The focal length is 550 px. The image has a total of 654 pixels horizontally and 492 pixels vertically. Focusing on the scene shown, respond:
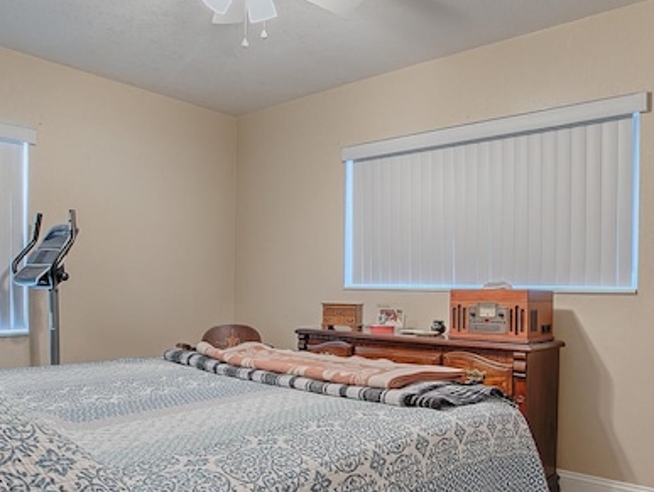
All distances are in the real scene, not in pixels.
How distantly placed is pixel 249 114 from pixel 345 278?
5.72 feet

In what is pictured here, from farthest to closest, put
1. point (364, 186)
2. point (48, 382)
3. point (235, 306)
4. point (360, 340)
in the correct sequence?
point (235, 306)
point (364, 186)
point (360, 340)
point (48, 382)

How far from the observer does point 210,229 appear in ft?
15.6

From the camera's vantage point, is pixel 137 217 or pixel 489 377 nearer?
pixel 489 377

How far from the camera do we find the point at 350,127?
4151mm

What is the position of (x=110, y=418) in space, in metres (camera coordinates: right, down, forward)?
(-0.62, 0.50, 1.57)

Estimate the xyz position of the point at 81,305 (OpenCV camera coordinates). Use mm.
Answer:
(-1688, 423, 3879)

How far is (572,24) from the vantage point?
312cm

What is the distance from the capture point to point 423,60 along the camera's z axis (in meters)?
3.71

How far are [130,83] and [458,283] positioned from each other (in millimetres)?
2755

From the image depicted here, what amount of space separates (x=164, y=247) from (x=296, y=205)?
3.56ft

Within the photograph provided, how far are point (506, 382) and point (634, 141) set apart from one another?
4.72ft

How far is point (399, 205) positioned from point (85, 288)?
2262 mm

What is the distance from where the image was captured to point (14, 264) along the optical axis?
11.8ft

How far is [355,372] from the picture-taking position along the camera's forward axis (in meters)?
2.00

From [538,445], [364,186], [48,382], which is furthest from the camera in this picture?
[364,186]

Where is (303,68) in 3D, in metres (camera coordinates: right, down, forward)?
(-0.15, -1.18, 3.87)

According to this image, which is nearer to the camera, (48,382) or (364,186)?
(48,382)

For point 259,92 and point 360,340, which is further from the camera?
point 259,92

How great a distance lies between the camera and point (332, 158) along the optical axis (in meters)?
4.26

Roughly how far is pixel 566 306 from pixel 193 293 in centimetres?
290

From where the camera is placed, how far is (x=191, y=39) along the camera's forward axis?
345 centimetres

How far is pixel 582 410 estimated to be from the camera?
2912mm
